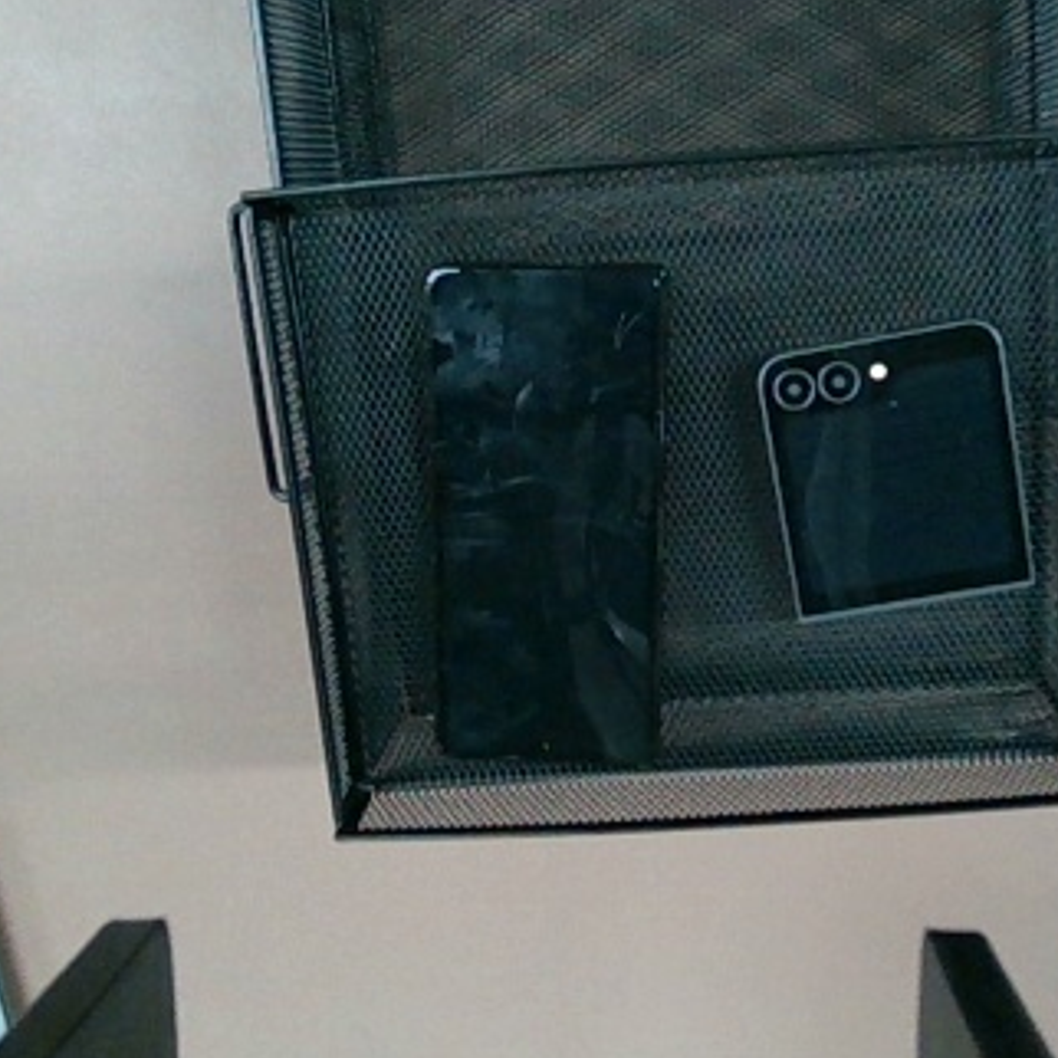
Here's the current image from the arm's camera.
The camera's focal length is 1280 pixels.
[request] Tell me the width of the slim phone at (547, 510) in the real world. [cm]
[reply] 6.7 centimetres.
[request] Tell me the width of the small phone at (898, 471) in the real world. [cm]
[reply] 7.1 centimetres.
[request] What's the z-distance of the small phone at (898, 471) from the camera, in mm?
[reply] 376 millimetres.
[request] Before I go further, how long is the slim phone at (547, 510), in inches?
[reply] 6.0 inches.
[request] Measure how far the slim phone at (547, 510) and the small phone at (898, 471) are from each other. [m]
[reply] 0.106 metres.
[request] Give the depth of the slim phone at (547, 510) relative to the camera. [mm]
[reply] 386 millimetres.
